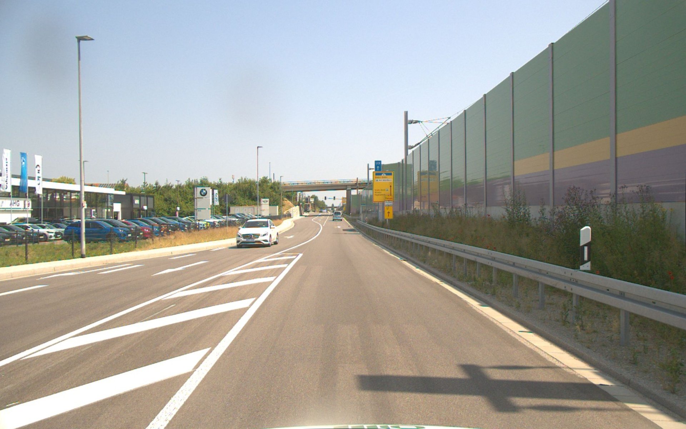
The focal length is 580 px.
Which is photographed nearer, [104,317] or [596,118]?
[104,317]

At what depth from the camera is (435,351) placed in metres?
6.47

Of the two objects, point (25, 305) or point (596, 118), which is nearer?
point (25, 305)

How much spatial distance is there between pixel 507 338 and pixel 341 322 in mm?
2306

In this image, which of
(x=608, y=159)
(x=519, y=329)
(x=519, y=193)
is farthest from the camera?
(x=519, y=193)

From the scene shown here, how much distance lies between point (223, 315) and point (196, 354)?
7.54 feet

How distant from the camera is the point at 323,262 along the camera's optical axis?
1944 centimetres

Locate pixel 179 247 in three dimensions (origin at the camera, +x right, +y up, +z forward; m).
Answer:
(-9.14, -1.86, 31.10)

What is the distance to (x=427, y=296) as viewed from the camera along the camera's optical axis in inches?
430

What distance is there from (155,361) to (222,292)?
5.34 meters

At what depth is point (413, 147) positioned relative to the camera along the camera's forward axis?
5089 centimetres

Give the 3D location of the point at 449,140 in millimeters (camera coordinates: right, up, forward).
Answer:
(5628, 3757, 32261)

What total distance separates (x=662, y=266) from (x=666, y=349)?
122 inches

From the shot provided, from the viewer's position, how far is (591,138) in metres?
14.6

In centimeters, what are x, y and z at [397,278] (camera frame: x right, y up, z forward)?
(121, -159, 1419)

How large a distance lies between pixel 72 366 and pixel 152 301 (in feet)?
14.6

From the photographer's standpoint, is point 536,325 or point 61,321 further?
point 61,321

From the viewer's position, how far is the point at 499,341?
697 centimetres

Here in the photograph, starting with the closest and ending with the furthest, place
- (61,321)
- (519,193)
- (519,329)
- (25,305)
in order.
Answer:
(519,329)
(61,321)
(25,305)
(519,193)

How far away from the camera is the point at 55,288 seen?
1341 centimetres

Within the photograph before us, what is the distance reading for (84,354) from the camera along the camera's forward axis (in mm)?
6421

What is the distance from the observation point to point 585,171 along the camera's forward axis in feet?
48.8

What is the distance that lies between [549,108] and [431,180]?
34039 mm
